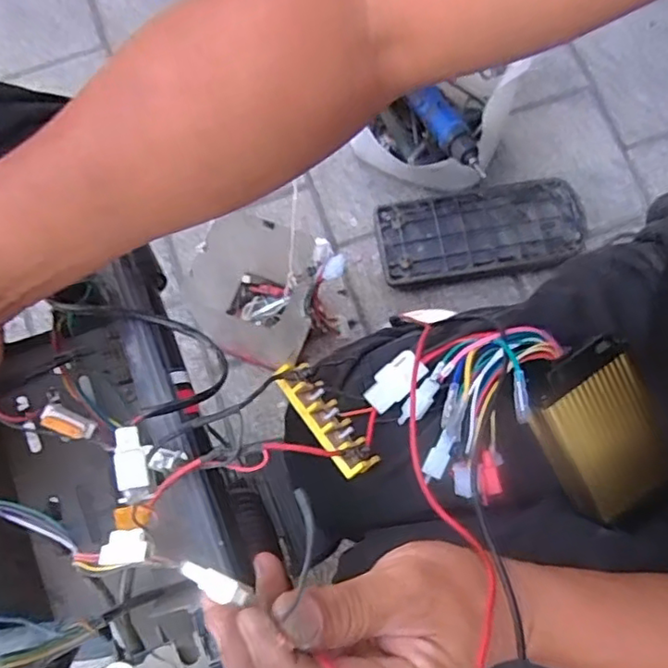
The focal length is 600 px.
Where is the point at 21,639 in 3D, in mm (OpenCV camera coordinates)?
(-151, 148, 268)

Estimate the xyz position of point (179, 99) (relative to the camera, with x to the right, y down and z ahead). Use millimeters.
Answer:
(-65, -95, 266)

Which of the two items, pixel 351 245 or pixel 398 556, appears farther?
pixel 351 245

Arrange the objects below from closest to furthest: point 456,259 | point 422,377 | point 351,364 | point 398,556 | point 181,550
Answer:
1. point 398,556
2. point 181,550
3. point 422,377
4. point 351,364
5. point 456,259

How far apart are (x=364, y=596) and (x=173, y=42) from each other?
0.25 meters

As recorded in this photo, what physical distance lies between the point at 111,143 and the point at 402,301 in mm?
670

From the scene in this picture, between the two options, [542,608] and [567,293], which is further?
[567,293]

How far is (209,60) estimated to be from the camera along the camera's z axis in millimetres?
267

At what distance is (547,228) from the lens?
91.0 centimetres

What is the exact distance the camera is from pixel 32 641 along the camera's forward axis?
267 millimetres

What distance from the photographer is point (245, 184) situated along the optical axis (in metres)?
0.30

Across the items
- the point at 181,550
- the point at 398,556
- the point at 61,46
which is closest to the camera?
the point at 398,556

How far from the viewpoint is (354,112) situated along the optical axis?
0.31 metres

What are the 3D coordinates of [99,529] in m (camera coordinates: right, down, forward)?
(-0.149, 0.126, 0.363)

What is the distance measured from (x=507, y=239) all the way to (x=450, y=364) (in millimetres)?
581

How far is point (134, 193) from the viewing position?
0.909ft

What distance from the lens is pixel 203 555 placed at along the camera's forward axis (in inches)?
11.88

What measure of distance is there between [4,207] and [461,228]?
723 millimetres

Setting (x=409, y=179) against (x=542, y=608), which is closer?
(x=542, y=608)

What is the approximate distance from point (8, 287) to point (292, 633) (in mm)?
198

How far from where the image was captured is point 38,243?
0.884 feet

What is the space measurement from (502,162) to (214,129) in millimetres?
794

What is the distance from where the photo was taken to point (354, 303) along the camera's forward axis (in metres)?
0.90
